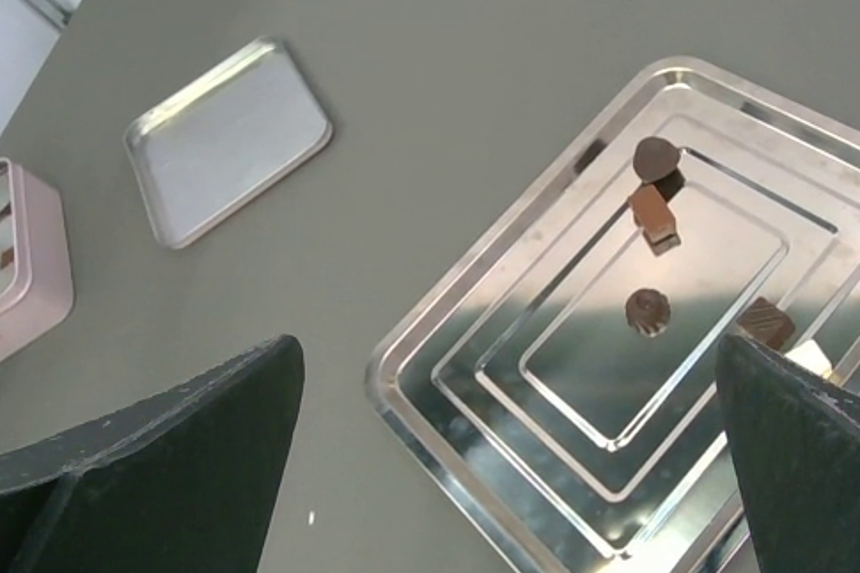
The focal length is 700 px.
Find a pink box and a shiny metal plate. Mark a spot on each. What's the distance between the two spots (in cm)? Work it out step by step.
Pink box: pixel (38, 297), depth ≈ 58.6 cm
Shiny metal plate: pixel (566, 426), depth ≈ 42.9 cm
Difference in the image plane ≈ 44.7 cm
Depth difference = 58.6 − 42.9 = 15.7 cm
Straight-line distance = √(difference in the image plane² + depth difference²) = √(44.7² + 15.7²) = 47.4 cm
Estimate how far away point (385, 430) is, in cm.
46.6
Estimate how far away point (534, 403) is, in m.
0.443
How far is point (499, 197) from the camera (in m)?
0.531
